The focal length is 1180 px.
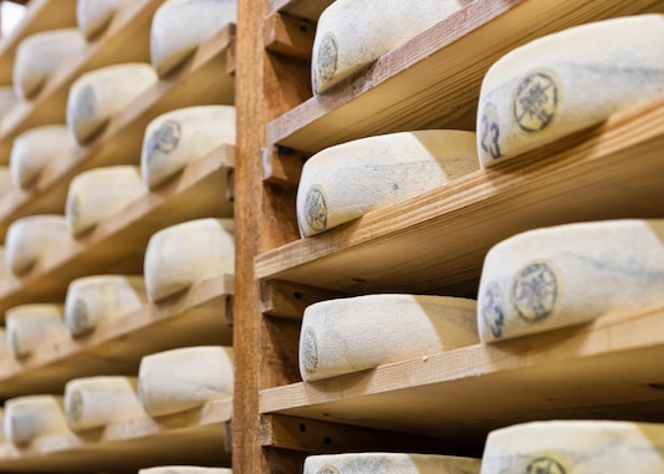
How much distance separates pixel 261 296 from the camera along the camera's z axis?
1472mm

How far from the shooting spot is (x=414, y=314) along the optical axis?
3.97 feet

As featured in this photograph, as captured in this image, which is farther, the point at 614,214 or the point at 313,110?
the point at 313,110

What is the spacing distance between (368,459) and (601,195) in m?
0.35

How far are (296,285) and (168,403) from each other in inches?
11.1

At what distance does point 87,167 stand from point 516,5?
119 centimetres

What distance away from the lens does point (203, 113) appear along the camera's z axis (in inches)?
66.7

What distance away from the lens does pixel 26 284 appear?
2.24m

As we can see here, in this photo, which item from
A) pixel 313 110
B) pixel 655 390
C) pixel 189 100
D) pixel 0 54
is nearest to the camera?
pixel 655 390

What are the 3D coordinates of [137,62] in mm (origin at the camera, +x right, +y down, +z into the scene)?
(-355, -318, 2164)

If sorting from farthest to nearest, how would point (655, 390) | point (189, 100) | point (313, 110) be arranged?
point (189, 100) > point (313, 110) > point (655, 390)

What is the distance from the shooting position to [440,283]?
4.72 ft

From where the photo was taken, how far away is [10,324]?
219 cm

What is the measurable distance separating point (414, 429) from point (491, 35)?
52cm

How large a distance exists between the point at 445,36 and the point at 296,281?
15.9 inches

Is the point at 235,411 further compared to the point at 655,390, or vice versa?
the point at 235,411

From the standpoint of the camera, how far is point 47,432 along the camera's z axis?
207cm

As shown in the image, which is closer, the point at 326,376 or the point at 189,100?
the point at 326,376

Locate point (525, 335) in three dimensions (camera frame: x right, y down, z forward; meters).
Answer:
(0.17, 0.08, 1.02)

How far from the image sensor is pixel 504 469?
38.2 inches

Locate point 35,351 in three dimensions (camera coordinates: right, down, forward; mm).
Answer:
(-537, 207, 2152)

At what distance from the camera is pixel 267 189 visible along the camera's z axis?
1.50 meters

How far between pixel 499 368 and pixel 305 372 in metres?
0.32
